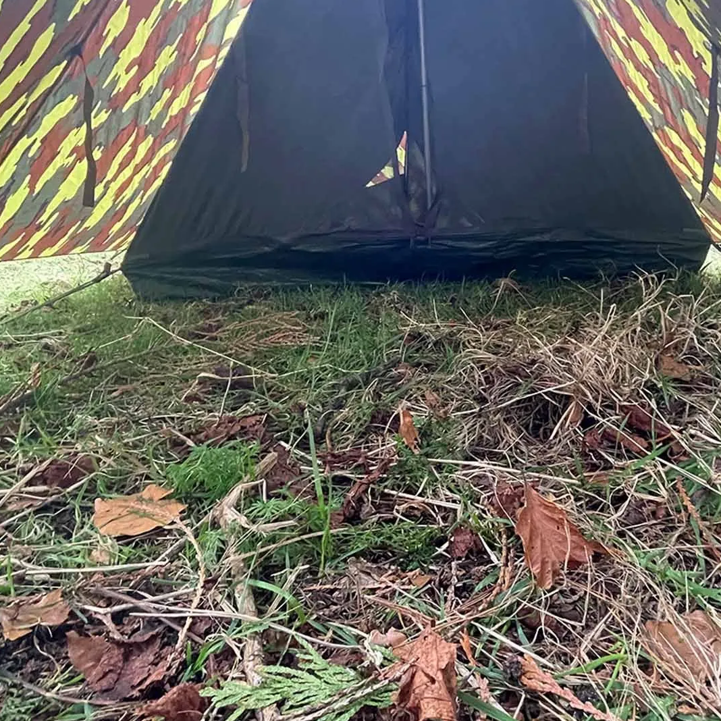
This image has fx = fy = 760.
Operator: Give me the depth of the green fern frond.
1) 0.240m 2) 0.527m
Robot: 2
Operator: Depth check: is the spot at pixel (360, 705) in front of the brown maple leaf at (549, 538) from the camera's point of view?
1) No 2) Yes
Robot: 2
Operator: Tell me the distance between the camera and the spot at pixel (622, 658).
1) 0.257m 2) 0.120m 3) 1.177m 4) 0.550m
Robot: 4
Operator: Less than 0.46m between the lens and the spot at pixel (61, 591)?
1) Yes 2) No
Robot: 2
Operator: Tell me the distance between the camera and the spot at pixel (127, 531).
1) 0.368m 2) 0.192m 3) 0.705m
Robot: 3
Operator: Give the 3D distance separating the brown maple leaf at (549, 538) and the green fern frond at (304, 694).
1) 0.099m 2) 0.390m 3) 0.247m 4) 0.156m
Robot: 3
